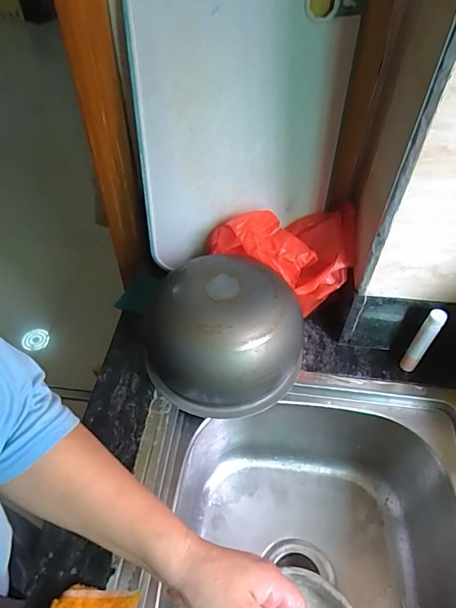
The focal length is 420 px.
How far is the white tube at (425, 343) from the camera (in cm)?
57.6
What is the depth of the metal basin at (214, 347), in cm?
57.2
